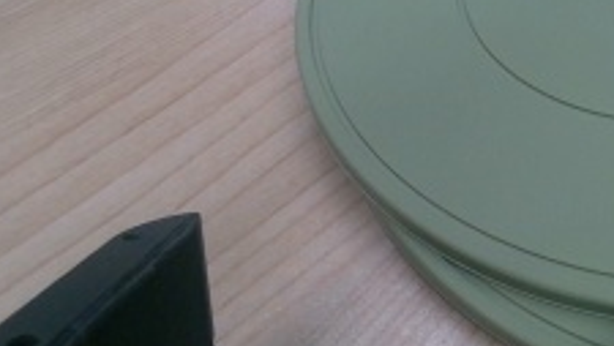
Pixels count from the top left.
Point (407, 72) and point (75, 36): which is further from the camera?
point (75, 36)
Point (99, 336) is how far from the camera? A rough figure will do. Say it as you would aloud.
three inches
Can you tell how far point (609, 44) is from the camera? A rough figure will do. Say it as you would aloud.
four inches
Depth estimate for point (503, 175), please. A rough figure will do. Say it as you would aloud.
four inches
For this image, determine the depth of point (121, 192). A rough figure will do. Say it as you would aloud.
six inches
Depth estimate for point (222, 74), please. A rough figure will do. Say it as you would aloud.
six inches
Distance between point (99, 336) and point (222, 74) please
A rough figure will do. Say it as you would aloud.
four inches
